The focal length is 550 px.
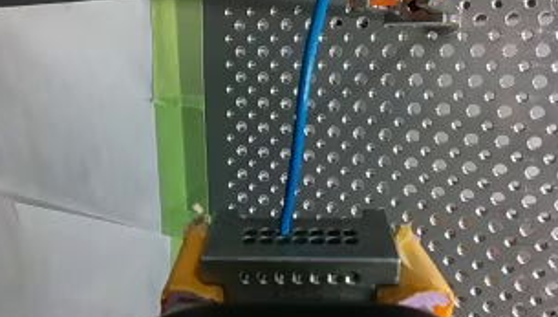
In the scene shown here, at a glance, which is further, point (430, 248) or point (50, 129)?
point (50, 129)

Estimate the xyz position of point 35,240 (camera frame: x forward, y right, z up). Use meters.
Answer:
(0.581, -0.253, -0.086)

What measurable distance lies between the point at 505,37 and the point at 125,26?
1.016ft

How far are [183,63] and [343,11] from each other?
5.64 inches

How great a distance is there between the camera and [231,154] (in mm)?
461

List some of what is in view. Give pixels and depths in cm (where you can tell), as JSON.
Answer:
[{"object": "orange-tipped clip", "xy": [403, 4]}, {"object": "grey connector", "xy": [300, 246], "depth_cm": 11.5}, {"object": "blue cable", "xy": [308, 88]}]

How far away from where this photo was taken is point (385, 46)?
395 mm

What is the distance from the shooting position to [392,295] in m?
0.11

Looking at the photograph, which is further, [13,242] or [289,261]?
[13,242]

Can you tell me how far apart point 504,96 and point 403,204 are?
0.340 ft

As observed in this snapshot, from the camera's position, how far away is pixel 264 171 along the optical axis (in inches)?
17.77

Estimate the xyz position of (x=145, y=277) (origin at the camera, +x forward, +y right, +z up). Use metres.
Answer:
(0.526, -0.127, -0.113)

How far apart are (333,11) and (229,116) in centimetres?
12.0

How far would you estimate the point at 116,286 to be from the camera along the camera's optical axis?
0.55 meters

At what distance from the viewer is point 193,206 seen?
1.596ft

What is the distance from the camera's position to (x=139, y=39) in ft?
1.58

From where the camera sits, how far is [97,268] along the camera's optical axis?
1.814ft

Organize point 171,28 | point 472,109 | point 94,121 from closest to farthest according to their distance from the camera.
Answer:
point 472,109
point 171,28
point 94,121
